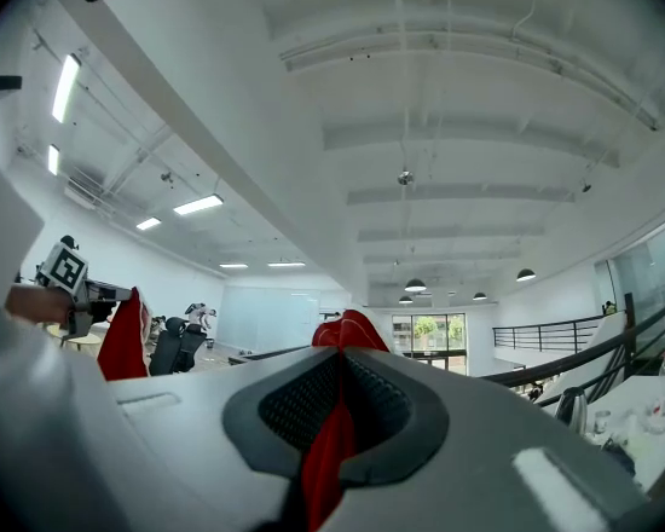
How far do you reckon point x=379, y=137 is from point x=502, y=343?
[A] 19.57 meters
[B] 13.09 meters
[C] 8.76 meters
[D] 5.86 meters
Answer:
C
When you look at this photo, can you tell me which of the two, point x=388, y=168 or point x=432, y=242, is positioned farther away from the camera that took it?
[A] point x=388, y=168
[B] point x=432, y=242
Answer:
B
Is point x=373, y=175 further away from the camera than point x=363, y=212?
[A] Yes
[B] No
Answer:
B
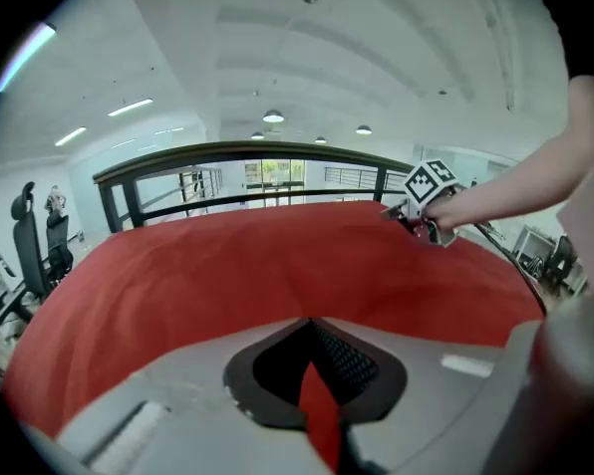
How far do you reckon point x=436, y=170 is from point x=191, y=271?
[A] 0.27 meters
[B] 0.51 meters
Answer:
B
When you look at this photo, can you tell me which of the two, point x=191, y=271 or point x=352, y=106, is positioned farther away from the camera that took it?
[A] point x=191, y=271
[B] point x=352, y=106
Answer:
B
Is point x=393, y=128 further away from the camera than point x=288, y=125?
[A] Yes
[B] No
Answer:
B
